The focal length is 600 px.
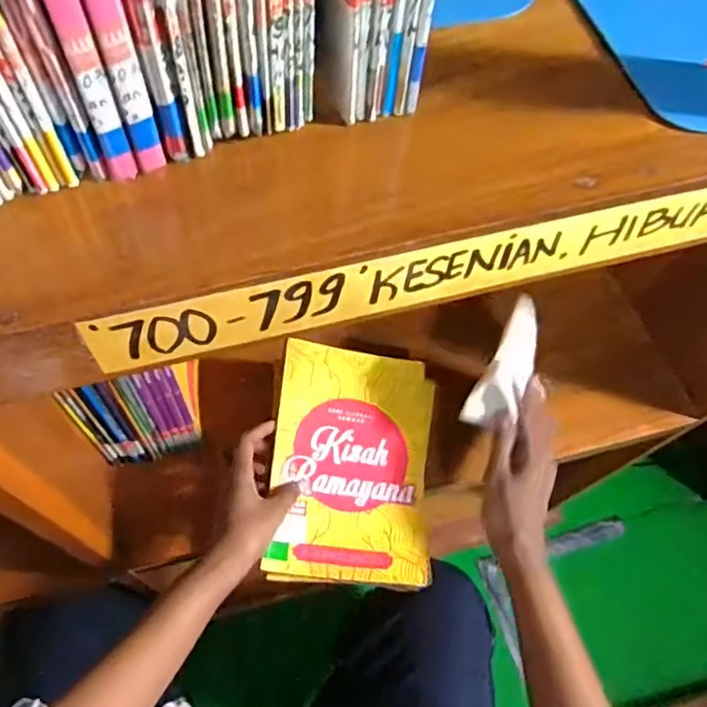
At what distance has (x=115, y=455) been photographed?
0.57 metres

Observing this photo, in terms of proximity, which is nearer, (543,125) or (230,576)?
(543,125)

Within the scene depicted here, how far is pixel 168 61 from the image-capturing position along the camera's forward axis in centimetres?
21.3

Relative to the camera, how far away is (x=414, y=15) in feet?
0.77

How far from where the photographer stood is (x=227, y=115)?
242mm

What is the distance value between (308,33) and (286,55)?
1.1cm

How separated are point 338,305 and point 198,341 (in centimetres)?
6.1

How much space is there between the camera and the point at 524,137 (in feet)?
0.89

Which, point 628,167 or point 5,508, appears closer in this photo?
point 628,167

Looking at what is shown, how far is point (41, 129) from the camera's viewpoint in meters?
0.21

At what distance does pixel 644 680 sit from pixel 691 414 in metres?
0.98

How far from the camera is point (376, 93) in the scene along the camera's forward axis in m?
0.26

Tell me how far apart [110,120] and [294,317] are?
104 millimetres

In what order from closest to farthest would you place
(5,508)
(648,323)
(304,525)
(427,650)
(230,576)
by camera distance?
(5,508), (230,576), (304,525), (427,650), (648,323)

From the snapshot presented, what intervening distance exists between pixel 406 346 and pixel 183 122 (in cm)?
52.1

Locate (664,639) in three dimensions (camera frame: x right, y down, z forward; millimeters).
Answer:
(655, 623, 1366)

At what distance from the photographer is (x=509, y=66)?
0.29m

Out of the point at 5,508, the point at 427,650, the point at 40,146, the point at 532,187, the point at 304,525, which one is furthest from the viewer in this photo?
the point at 427,650

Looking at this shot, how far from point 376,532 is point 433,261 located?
369mm

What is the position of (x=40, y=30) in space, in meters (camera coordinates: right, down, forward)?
(-0.102, -0.104, 0.186)

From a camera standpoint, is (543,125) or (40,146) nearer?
(40,146)

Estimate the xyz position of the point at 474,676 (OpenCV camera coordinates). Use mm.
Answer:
(121, 335, 620)

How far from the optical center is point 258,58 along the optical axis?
226 millimetres
